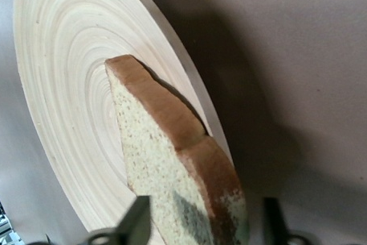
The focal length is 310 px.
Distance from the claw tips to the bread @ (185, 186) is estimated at 32 mm.
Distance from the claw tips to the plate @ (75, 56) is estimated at 191 mm.
